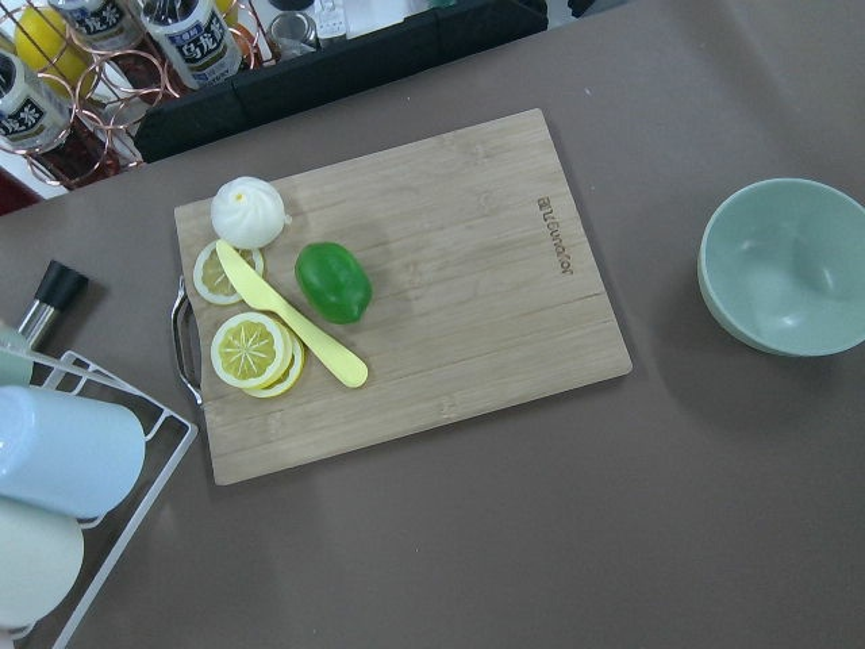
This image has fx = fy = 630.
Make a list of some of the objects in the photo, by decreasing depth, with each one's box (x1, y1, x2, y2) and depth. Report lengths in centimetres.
- copper wire basket: [0, 0, 276, 189], 61.3 cm
- yellow lemon: [15, 5, 97, 96], 57.7 cm
- glass sauce bottle: [49, 0, 162, 89], 54.9 cm
- glass sauce bottle: [0, 51, 120, 189], 52.2 cm
- glass sauce bottle: [142, 0, 243, 89], 51.9 cm
- lemon slice: [193, 241, 265, 306], 51.4 cm
- wooden cutting board: [176, 110, 631, 484], 51.0 cm
- light blue cup: [697, 178, 865, 357], 50.1 cm
- white dish rack: [14, 352, 197, 649], 49.6 cm
- white garlic bulb: [211, 176, 291, 249], 48.9 cm
- lemon slice: [245, 330, 305, 398], 48.2 cm
- lemon slice: [211, 311, 292, 389], 48.2 cm
- yellow knife: [216, 239, 368, 388], 48.1 cm
- white cup: [0, 498, 84, 637], 37.7 cm
- white cup: [0, 385, 145, 519], 37.5 cm

